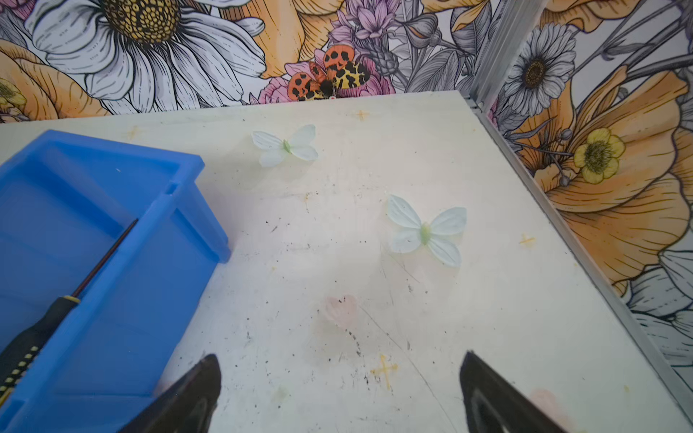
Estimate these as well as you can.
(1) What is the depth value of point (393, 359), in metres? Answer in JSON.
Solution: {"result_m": 0.233}
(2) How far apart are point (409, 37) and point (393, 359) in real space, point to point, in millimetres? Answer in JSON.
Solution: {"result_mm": 462}
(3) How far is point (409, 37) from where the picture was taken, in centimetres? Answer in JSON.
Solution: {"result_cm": 41.6}
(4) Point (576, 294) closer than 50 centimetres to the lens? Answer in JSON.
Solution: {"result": true}
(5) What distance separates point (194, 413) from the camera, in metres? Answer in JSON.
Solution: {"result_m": 0.078}
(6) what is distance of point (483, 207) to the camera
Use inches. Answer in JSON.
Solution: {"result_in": 12.9}
